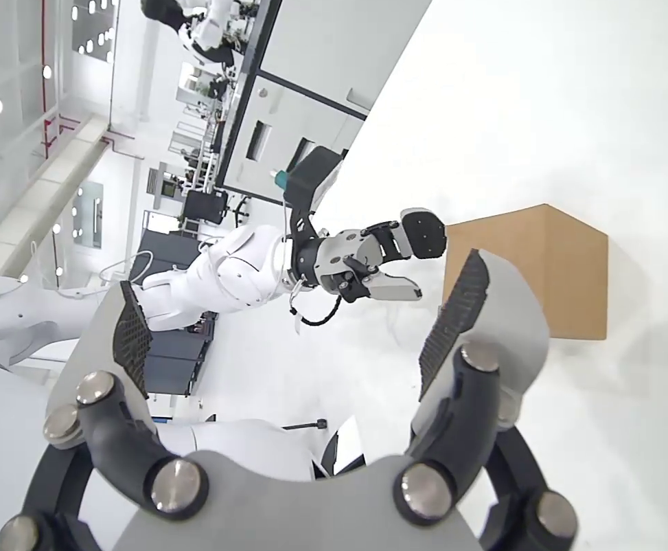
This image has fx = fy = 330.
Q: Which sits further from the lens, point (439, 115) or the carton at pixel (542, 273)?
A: The more distant is point (439, 115).
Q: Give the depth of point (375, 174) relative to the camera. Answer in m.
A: About 0.577 meters.
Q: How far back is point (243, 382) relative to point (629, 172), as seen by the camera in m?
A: It's 2.777 meters farther away.
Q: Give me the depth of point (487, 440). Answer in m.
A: About 0.071 meters from the camera.
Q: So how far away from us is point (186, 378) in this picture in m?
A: Depth: 4.410 meters.
